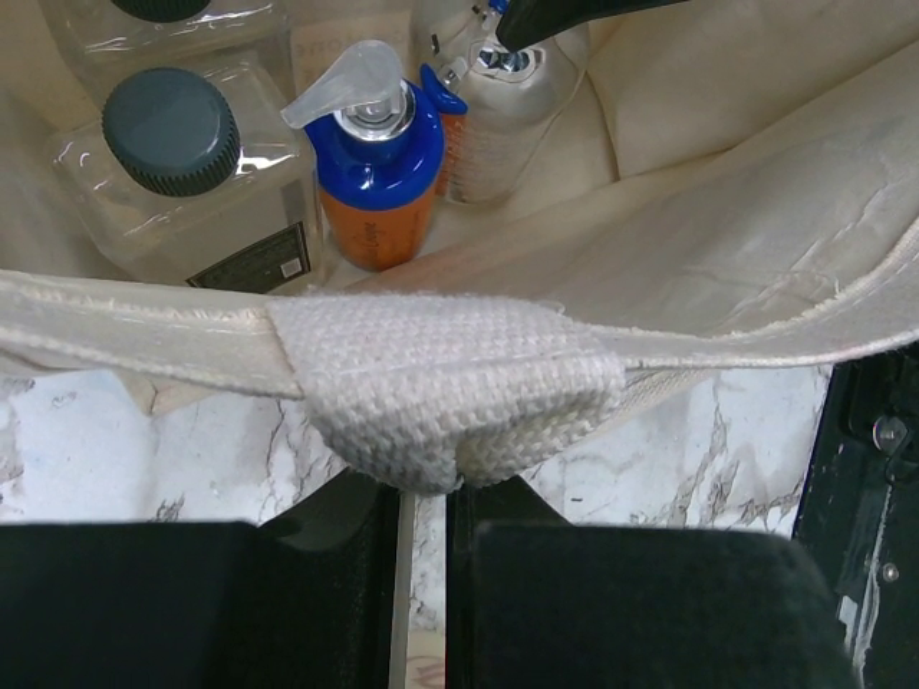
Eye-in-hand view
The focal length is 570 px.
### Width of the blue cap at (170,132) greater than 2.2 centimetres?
Yes.

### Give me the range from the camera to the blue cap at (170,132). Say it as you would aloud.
Sixteen centimetres.

